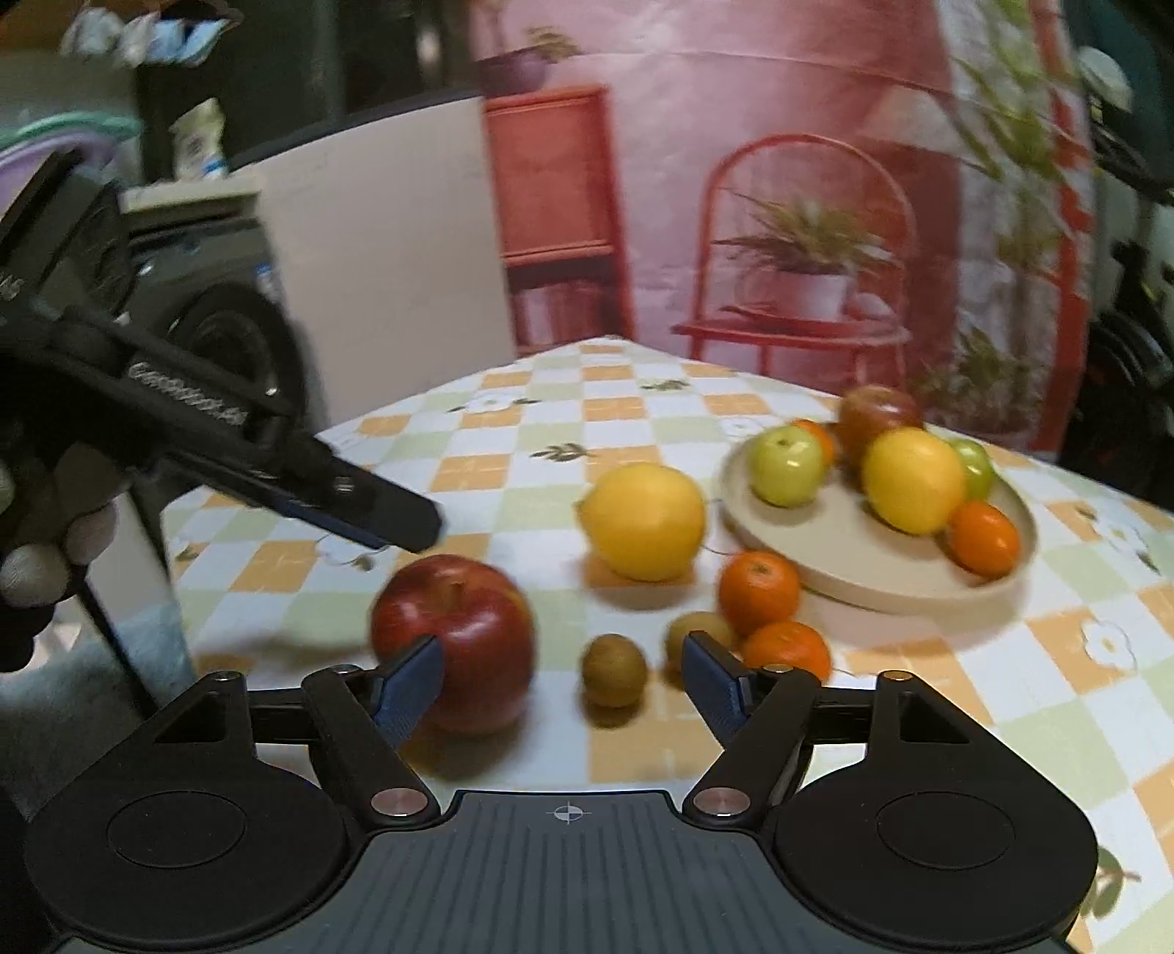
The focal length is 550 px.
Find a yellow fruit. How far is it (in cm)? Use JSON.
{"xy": [642, 518], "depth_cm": 24.4}
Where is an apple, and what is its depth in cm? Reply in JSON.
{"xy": [458, 601], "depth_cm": 18.4}
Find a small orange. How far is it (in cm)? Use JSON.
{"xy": [984, 541], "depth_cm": 21.5}
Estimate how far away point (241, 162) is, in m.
1.052
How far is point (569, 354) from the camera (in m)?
0.653
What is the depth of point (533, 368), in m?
0.617
